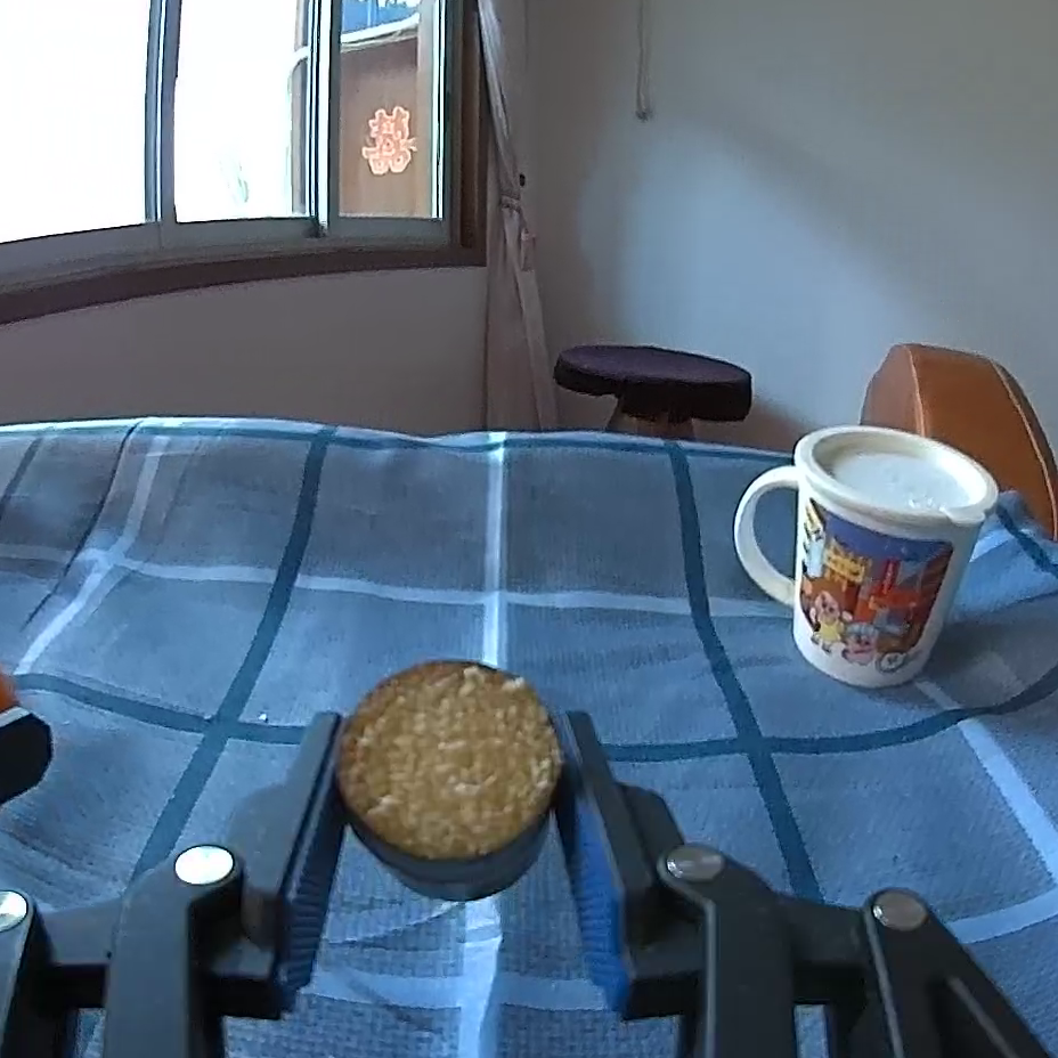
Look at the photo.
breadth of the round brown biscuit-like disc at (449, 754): 3.3 cm.
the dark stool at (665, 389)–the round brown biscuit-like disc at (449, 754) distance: 196.0 cm.
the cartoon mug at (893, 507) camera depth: 23.1 cm.
